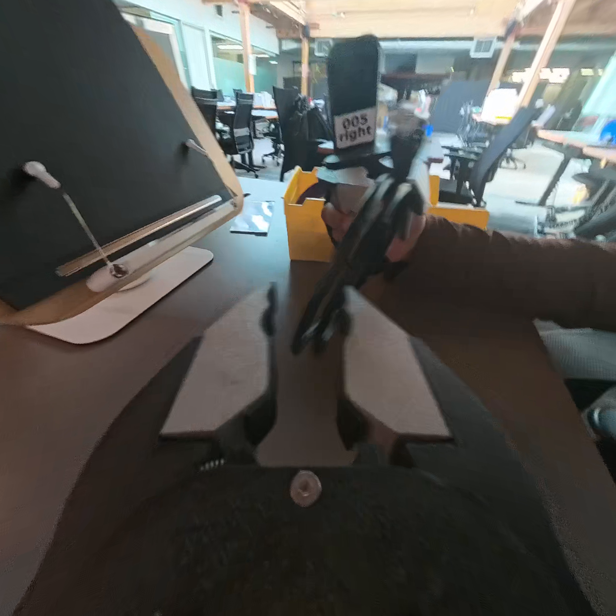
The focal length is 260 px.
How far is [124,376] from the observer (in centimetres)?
24.2

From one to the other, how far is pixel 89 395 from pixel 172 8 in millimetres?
7729

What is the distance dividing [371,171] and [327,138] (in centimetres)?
211.5

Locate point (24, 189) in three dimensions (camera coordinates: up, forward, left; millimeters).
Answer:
(86, 187, 205)

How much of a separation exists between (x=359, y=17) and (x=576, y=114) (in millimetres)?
4184

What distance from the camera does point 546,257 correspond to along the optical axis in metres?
0.302

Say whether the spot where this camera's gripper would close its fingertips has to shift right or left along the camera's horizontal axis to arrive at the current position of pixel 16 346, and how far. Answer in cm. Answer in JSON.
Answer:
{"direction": "left", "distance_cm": 29.8}

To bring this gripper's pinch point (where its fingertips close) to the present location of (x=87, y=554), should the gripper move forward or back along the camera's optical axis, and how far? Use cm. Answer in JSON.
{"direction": "back", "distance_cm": 10.8}

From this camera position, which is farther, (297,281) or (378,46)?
(297,281)

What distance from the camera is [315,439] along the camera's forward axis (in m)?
0.203

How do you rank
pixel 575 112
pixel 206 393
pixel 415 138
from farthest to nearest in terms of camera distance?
1. pixel 575 112
2. pixel 415 138
3. pixel 206 393

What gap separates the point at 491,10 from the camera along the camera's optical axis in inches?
174.48

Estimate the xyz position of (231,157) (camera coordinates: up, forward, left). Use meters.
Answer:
(2.223, 3.805, 1.131)

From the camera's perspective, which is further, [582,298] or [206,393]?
[582,298]

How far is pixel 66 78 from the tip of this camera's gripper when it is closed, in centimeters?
29.4

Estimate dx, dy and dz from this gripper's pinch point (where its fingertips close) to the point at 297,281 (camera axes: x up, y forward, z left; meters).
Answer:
(0.024, 0.226, 0.015)

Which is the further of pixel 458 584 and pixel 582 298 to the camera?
pixel 582 298

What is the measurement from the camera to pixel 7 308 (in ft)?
0.551

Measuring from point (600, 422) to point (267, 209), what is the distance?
694mm

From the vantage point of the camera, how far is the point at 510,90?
15.156ft

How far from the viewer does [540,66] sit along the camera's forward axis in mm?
4487

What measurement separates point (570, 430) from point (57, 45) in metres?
0.554

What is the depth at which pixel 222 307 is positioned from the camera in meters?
0.326

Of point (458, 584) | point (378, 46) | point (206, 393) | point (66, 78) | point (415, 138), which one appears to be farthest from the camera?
point (66, 78)

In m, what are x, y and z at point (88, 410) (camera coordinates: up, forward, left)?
(-0.085, 0.215, 0.183)

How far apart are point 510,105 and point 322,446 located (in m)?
6.775

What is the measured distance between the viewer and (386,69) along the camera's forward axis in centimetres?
242.4
